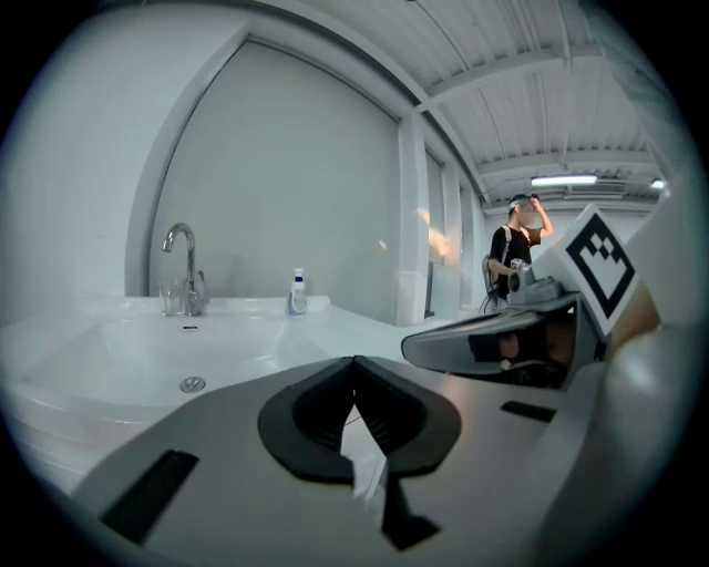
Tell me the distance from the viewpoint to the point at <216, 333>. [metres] 0.377
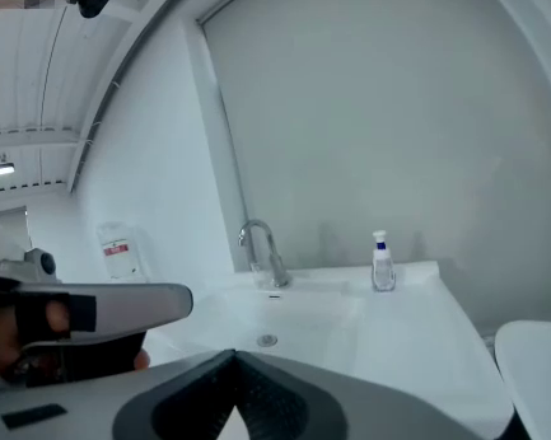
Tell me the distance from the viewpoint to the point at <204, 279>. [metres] 0.971
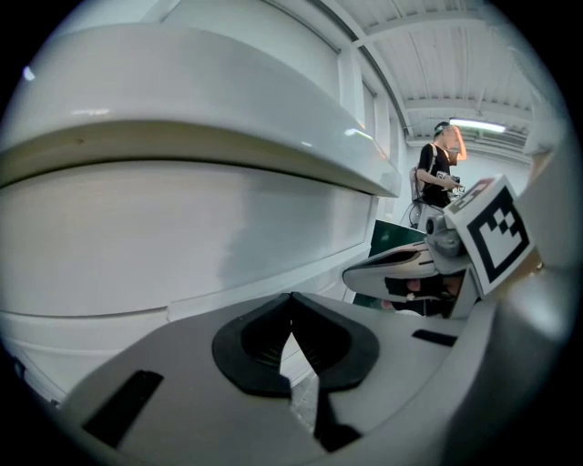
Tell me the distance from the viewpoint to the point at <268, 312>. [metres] 0.079
